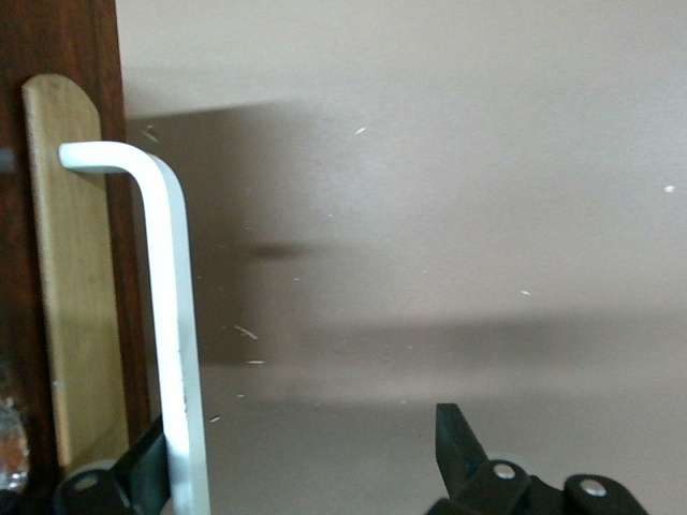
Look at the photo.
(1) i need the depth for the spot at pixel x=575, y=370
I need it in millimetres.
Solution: 259
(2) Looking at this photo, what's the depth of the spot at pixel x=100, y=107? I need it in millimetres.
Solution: 150
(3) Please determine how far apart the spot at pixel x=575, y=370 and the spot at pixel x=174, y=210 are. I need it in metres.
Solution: 0.252
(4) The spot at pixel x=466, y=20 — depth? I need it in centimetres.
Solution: 25.3
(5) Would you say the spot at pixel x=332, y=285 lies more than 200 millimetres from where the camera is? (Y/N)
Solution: Y
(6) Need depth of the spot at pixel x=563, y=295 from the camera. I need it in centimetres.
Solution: 25.7
